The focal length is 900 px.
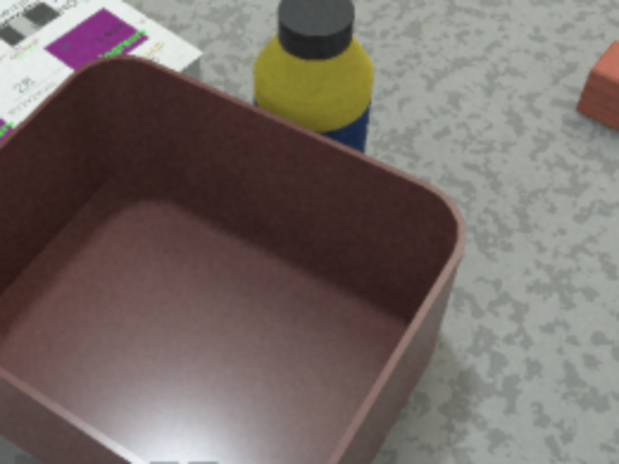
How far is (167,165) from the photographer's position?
42.5 cm

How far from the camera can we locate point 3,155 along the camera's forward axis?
0.347 metres

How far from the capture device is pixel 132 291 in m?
0.394

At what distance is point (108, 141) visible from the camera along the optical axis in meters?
0.411
